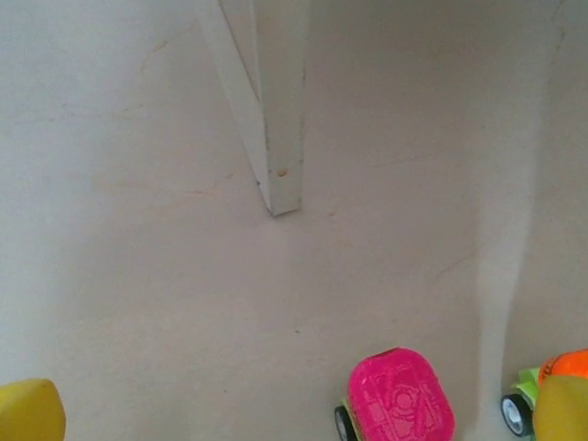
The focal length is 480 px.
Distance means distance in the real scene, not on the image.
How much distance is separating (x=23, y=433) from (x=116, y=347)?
8.0 centimetres

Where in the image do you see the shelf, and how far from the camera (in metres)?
(277, 82), 0.109 metres

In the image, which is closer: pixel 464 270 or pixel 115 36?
pixel 464 270

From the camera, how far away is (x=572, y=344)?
0.17 metres

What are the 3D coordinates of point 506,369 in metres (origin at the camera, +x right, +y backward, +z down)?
(0.073, -0.162, 0.051)

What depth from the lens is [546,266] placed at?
176 mm

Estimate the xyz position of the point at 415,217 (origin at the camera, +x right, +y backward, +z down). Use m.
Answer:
(0.046, -0.182, -0.001)

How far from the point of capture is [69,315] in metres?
0.16

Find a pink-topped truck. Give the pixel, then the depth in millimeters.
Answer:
(400, 410), 124 millimeters

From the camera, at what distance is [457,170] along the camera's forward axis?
0.19 metres

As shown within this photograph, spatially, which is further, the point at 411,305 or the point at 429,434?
the point at 411,305

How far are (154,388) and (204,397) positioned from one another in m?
0.02

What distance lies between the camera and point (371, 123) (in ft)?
0.65

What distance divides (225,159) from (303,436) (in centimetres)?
10.5

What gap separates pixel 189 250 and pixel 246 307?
0.03 metres

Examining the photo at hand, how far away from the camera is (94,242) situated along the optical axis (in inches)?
6.85

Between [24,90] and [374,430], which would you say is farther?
[24,90]

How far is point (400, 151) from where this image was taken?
0.19 m

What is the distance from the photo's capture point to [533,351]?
0.16m
